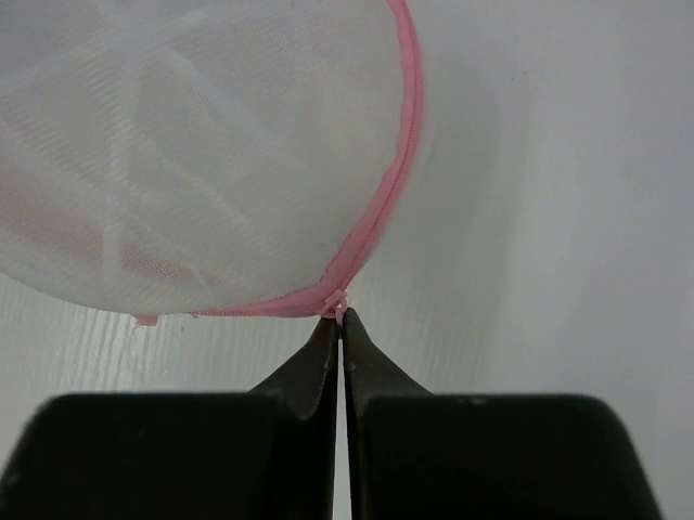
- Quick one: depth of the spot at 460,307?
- approximately 0.220 m
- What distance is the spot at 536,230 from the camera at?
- approximately 0.223 m
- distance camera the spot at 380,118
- approximately 0.202 m
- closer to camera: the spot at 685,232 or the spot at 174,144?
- the spot at 174,144
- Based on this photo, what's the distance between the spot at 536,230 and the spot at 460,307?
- approximately 0.058 m
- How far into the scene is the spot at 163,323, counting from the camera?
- approximately 0.197 m
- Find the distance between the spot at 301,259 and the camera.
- approximately 0.210 m
